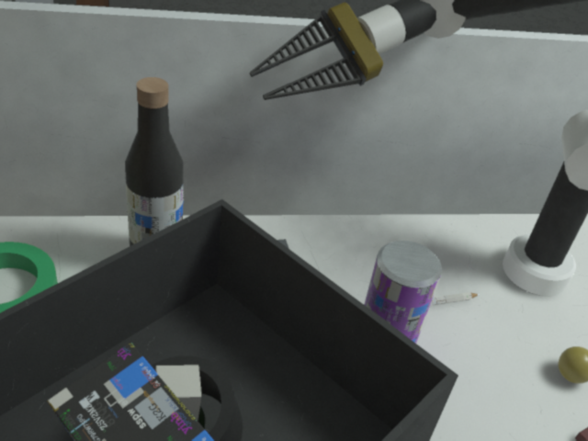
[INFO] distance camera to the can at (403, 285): 644 mm
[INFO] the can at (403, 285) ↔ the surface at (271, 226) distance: 266 mm
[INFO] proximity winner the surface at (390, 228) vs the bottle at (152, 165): The bottle at (152, 165)
